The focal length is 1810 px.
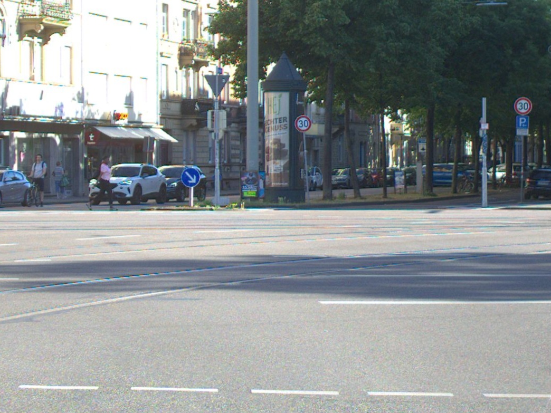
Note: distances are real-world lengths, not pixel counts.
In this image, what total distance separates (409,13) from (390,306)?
53052 mm

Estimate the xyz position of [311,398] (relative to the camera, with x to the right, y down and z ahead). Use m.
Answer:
(0.21, 1.13, 10.76)

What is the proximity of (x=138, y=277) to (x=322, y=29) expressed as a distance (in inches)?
1903

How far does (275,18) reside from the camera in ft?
202

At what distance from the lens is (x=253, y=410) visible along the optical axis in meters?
10.1

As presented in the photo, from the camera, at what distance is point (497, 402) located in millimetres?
10834

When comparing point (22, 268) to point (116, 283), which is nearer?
point (116, 283)

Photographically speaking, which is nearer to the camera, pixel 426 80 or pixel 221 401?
pixel 221 401

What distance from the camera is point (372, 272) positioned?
20640 millimetres

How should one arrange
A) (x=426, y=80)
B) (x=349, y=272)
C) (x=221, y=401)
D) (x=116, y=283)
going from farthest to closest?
(x=426, y=80)
(x=349, y=272)
(x=116, y=283)
(x=221, y=401)

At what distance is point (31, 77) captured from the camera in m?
79.5

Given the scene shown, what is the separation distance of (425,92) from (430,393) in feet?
227

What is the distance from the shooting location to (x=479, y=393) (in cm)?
1113

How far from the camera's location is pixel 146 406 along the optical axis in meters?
10.2

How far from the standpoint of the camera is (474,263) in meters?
22.5

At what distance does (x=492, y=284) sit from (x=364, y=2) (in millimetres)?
50875

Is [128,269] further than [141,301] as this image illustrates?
Yes

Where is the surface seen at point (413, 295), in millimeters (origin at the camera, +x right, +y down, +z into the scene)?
(1368, 871, 17959)

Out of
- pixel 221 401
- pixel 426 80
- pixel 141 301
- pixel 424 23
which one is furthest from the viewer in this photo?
pixel 426 80

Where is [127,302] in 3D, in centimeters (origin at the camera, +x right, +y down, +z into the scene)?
(-137, 88, 1671)

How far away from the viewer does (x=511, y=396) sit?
1114 centimetres

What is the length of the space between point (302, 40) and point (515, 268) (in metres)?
50.5

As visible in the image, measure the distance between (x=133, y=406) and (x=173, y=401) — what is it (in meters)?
0.47
